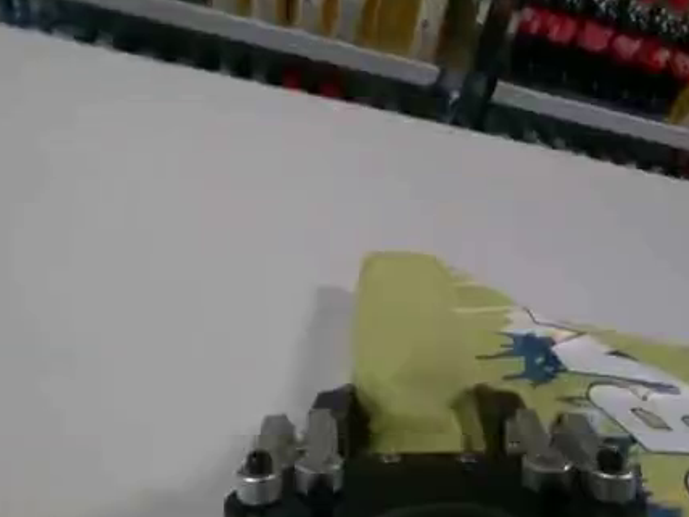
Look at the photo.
depth from camera for point (202,121)
=> 0.421m
Estimate depth: point (55,134).
=> 0.358m
Estimate the distance that separates point (113,516) and point (202,121).
=> 0.312m
Measured from the camera, is point (95,347) farther than point (607,121)?
=> no
From the camera, how far is point (324,47)?
=> 0.960m
closest to cam between point (314,268) and point (113,516)?
=> point (113,516)
distance from point (55,134) to point (314,268)?
=> 0.197m
